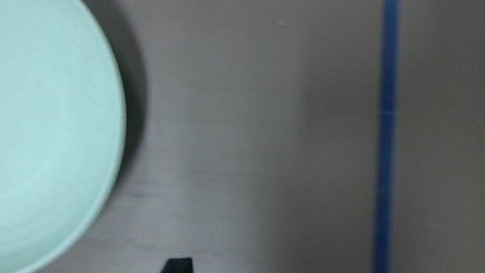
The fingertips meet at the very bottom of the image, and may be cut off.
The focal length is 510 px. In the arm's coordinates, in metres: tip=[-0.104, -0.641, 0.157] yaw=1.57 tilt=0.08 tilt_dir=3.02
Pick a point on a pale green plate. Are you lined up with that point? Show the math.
Pale green plate: pixel (36, 95)
Where the gripper would land: (325, 171)
Gap right in the image ≈ -0.174 m
Gap up in the image ≈ 0.048 m
Image right, in the arm's axes = (cos(yaw), sin(yaw)) = (cos(1.57), sin(1.57)) = (0.001, 1.000)
Image up, in the arm's axes = (-sin(yaw), cos(yaw)) = (-1.000, 0.001)
Move = gap right × image right + gap up × image up = -0.174 × (0.001, 1.000) + 0.048 × (-1.000, 0.001) = (-0.048, -0.174) m
New position = tip + move = (-0.104, -0.641) + (-0.048, -0.174) = (-0.152, -0.815) m
Length of the move = √((-0.048)² + (-0.174)²) = 0.180 m
Lined up (within 0.02 m)? 0.180 ≥ 0.02, so no
